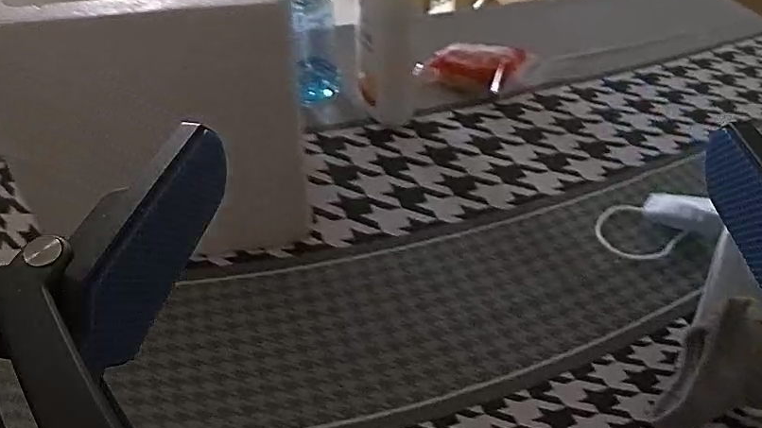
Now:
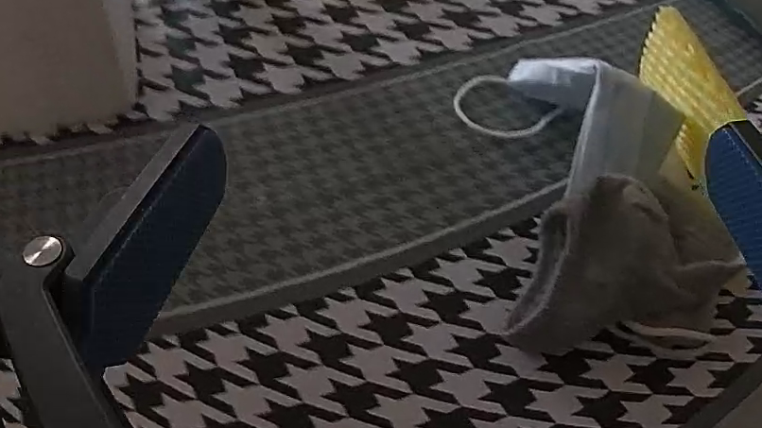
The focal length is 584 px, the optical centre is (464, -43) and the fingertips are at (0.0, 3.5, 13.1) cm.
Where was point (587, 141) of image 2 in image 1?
[718, 270]
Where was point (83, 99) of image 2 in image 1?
[262, 226]
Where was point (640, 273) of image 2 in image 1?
[757, 371]
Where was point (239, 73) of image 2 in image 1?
[404, 203]
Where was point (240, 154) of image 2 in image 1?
[417, 279]
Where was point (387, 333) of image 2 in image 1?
[556, 424]
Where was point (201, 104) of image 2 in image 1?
[372, 232]
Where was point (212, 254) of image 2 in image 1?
[403, 366]
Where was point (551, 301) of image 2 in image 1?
[689, 395]
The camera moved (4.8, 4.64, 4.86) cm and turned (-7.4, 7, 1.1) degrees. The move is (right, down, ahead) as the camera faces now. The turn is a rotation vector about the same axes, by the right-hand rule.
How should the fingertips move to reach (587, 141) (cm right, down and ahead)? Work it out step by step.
In image 1: (718, 270)
Lens distortion: too large to triangulate
Estimated depth ≈ 22.1 cm
Right of the camera ≈ 4.9 cm
Down from the camera ≈ 7.3 cm
From the fingertips = (right, down, depth) - fingertips = (4.9, 7.3, 22.1) - (0.0, 3.5, 13.1) = (4.9, 3.8, 9.0) cm
Would the fingertips close on that exact spot? no
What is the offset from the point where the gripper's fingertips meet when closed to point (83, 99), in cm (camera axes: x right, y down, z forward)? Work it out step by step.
In image 1: (262, 226)
Lens distortion: too large to triangulate
Estimated depth ≈ 24.5 cm
Right of the camera ≈ -19.4 cm
Down from the camera ≈ 7.3 cm
From the fingertips = (right, down, depth) - fingertips = (-19.4, 7.3, 24.5) - (0.0, 3.5, 13.1) = (-19.4, 3.8, 11.4) cm
Would the fingertips close on that exact spot? no
